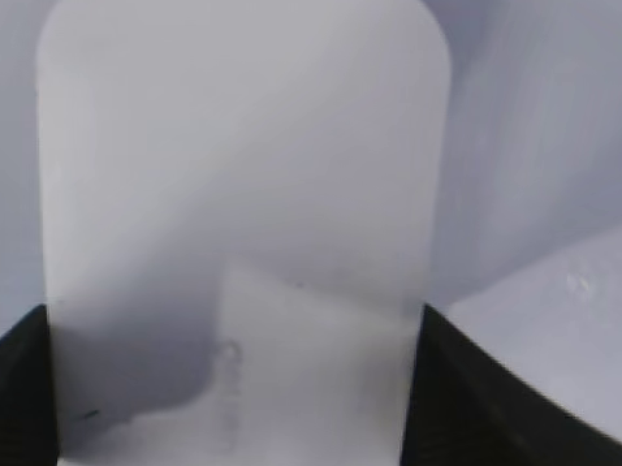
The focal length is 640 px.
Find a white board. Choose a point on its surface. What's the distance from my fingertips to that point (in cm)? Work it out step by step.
Where the fingertips would meet: at (227, 342), depth ≈ 12.1 cm
White board: at (243, 120), depth ≈ 9.4 cm
Forward = object depth − fingertip depth = 9.4 − 12.1 = -2.7 cm
Right of the fingertips ≈ 0.3 cm
Down from the fingertips ≈ -3.8 cm
Total distance = √(forward² + right² + down²) = √((-2.7)² + 0.3² + (-3.8)²) = 4.7 cm
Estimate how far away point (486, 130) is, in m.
0.129
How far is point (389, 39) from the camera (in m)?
0.091
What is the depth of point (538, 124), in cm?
12.8
